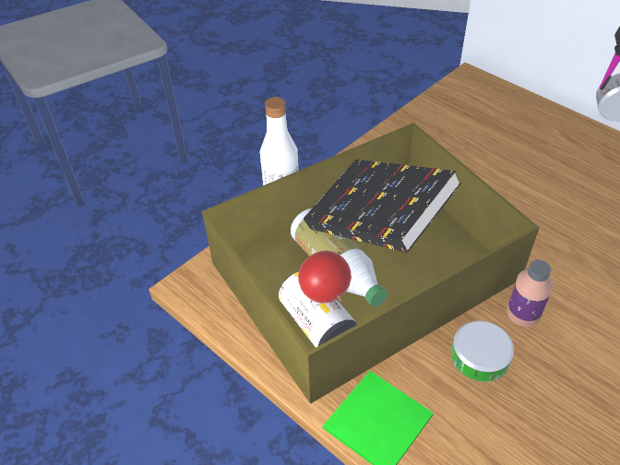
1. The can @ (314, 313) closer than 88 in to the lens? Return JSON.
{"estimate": true}
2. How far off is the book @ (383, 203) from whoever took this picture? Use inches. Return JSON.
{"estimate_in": 35.8}
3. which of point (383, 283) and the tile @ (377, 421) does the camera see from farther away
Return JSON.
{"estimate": "point (383, 283)"}
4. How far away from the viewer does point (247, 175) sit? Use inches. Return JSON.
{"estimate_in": 89.6}
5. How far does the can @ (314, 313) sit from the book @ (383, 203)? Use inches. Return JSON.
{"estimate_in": 7.2}
